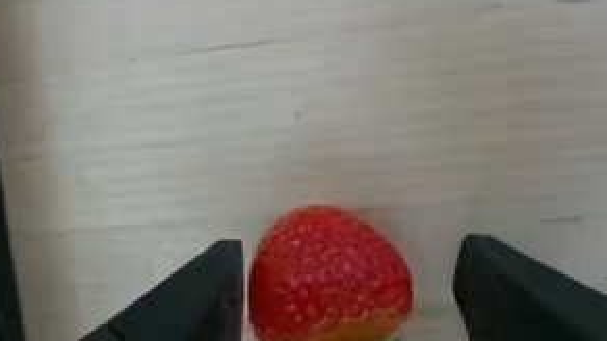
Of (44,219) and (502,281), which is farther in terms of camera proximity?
(44,219)

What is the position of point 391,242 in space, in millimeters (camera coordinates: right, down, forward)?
(13, 10, 98)

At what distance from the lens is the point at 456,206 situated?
0.096 meters

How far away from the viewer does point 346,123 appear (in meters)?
0.096

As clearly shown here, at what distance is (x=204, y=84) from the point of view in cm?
9.9

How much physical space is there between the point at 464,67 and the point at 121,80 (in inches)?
1.98

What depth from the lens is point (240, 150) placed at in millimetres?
100

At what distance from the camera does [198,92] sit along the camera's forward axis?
0.099m

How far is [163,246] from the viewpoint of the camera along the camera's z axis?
0.345ft

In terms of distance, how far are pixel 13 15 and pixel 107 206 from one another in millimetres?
33

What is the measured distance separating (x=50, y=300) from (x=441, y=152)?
68 millimetres

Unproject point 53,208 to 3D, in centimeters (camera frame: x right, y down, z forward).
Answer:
(-4.1, 0.6, 10.8)

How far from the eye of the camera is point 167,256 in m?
0.106

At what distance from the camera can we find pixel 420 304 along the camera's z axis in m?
0.098

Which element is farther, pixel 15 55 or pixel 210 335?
pixel 15 55

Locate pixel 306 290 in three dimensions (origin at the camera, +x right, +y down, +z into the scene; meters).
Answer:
(0.000, 0.017, 0.096)

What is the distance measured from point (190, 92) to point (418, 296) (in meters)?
0.045

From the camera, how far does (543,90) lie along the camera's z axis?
0.297 ft

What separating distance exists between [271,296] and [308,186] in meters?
0.017

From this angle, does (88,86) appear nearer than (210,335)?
No
